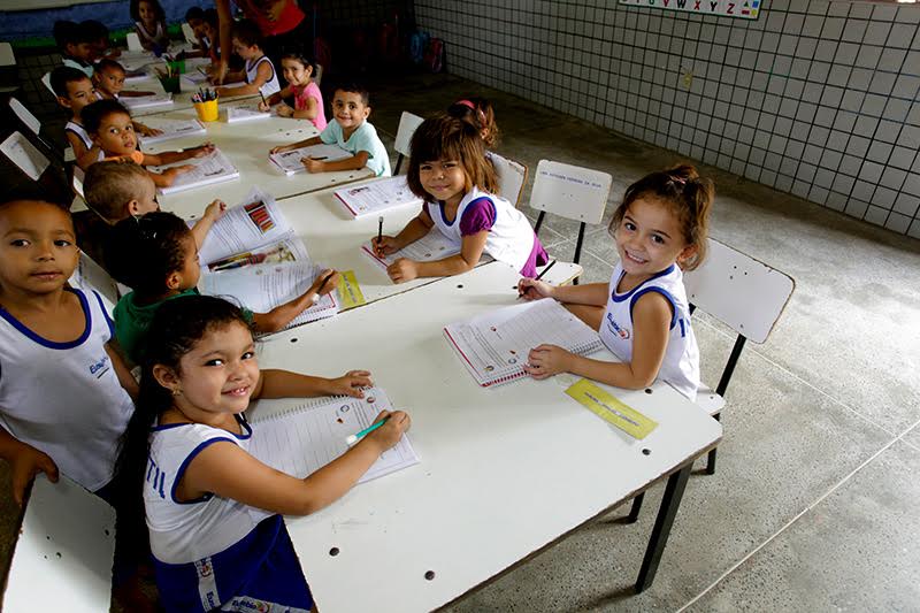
(1) Quick one: depth of the child leaning on desk at pixel (220, 464)? Use inches. A rough figure will do. Use a full sentence.
Solution: From where the picture was taken, the child leaning on desk at pixel (220, 464) is about 40 inches away.
(2) Estimate depth: the open notebook at pixel (324, 435). Use inches. A rough figure will do. Use a full sentence.
Solution: The camera sees the open notebook at pixel (324, 435) at a depth of 46 inches.
(3) How much does the white chair at pixel (737, 309) measure along its longest side? Use inches. A rough figure will do. Use a full sentence.
Solution: In the real world, the longest dimension of the white chair at pixel (737, 309) is about 27 inches.
(4) depth from camera for the white chair at pixel (737, 309)
Use inches. A rough figure will do. Use a full sentence.
Solution: The white chair at pixel (737, 309) has a depth from the camera of 62 inches.
